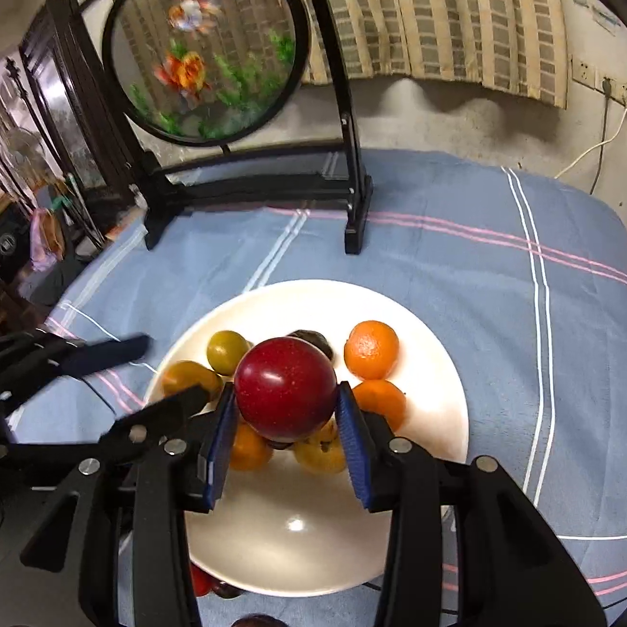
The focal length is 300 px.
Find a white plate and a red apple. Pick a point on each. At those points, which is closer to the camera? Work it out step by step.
White plate: at (285, 530), depth ≈ 17.2 cm
Red apple: at (285, 382), depth ≈ 9.8 cm
Depths: 9.8 < 17.2
Closer: red apple
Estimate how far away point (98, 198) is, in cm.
139.9
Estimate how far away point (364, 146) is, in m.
0.89
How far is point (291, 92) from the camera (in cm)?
25.8
